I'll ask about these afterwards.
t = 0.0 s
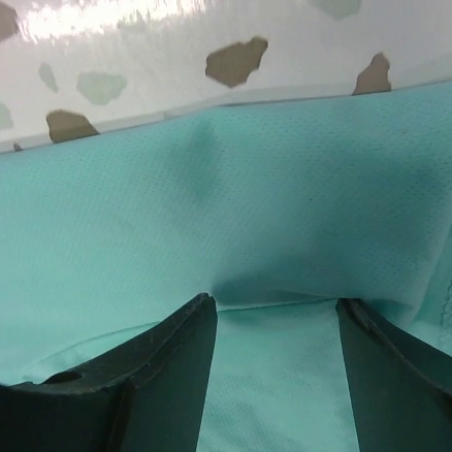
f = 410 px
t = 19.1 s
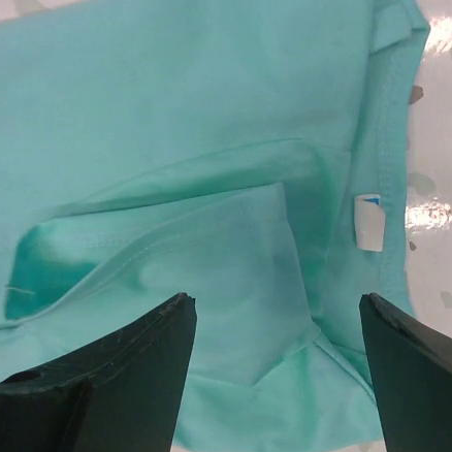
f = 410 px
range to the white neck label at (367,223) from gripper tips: 0.080 m
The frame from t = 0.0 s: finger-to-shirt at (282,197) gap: 0.041 m
